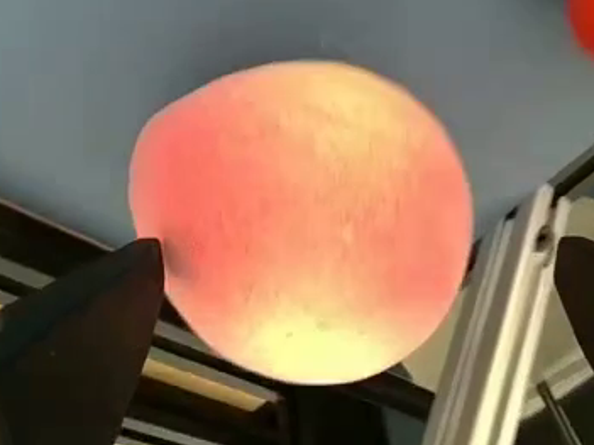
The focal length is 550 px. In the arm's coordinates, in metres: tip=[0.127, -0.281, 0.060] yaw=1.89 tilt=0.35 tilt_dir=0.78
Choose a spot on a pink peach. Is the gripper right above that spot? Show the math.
Pink peach: pixel (300, 220)
Spot straight below the gripper: (354, 263)
Error right in the image ≈ -0.010 m
Error up in the image ≈ 0.010 m
Image right, in the arm's axes = (cos(yaw), sin(yaw)) = (cos(1.89), sin(1.89)) = (-0.314, 0.949)
Image up, in the arm's axes = (-sin(yaw), cos(yaw)) = (-0.949, -0.314)
Move = error right × image right + error up × image up = -0.010 × (-0.314, 0.949) + 0.010 × (-0.949, -0.314) = (-0.006, -0.013) m
Goal = tip + move = (0.127, -0.281) + (-0.006, -0.013) = (0.121, -0.294) m
Distance to move = √((-0.006)² + (-0.013)²) = 0.014 m
Lined up (within 0.02 m)? 0.014 < 0.02, so yes
